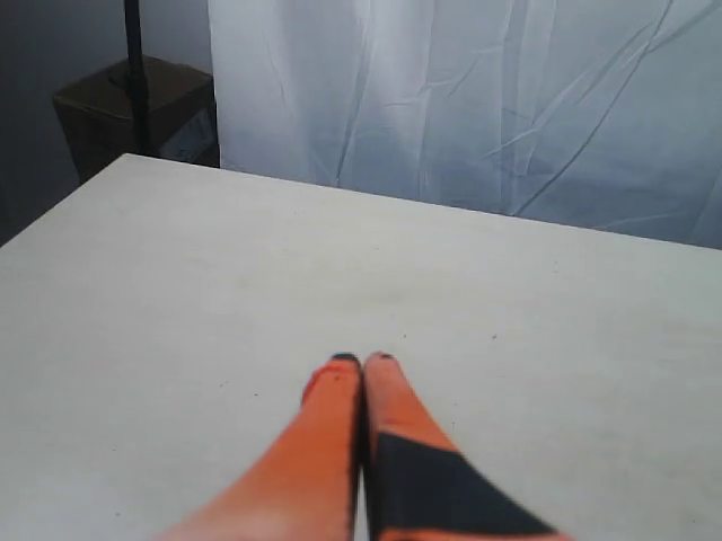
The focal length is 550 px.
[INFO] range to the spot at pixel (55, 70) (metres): 0.986
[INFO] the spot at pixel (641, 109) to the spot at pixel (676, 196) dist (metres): 0.140
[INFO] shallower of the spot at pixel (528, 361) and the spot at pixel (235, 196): spot at pixel (528, 361)
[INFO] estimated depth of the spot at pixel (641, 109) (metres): 0.729
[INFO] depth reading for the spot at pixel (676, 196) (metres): 0.779
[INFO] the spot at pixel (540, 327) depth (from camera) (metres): 0.534
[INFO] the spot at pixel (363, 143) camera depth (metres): 0.822
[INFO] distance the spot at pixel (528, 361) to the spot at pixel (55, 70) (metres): 0.936
